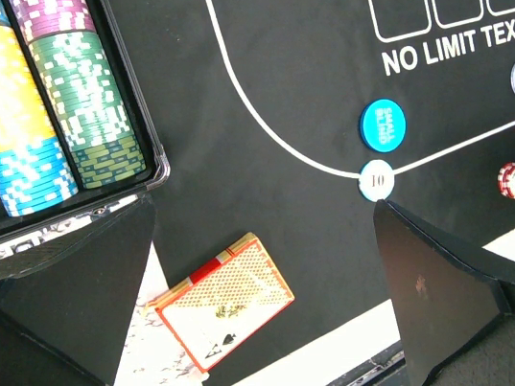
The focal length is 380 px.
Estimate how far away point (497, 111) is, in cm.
42.6
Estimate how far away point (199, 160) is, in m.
0.297
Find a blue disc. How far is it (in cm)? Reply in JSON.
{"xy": [383, 120], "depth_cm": 35.7}
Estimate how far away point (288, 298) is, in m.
0.310
